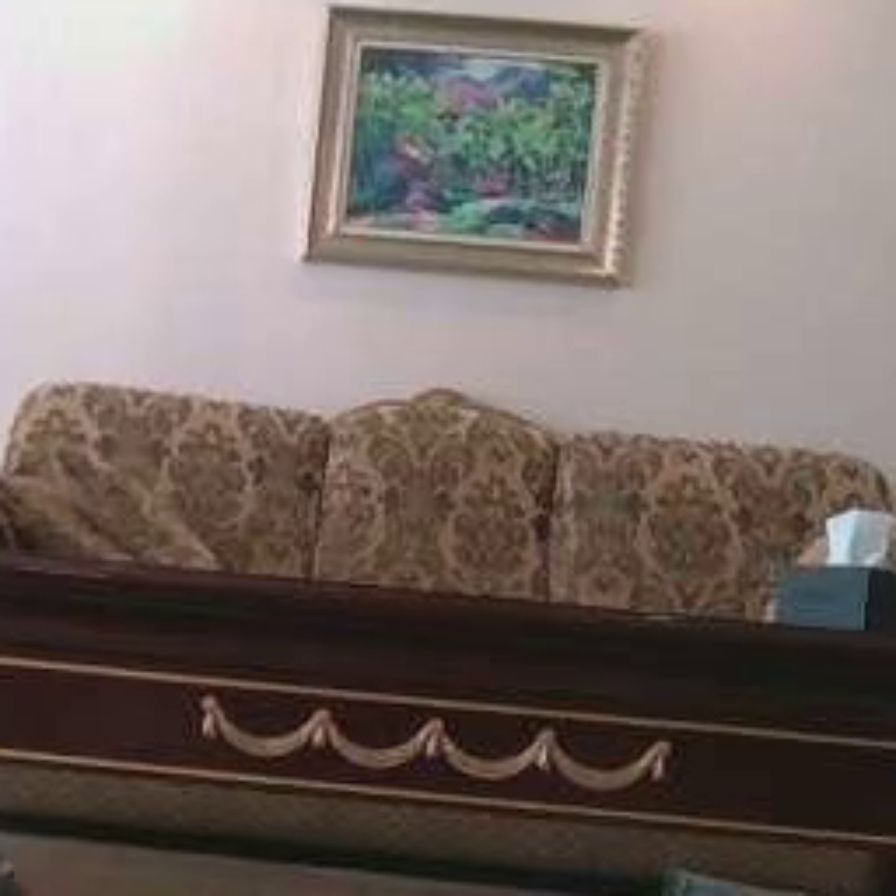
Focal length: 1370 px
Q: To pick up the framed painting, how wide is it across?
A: 0.76 m.
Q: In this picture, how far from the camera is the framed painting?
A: 3.40 m.
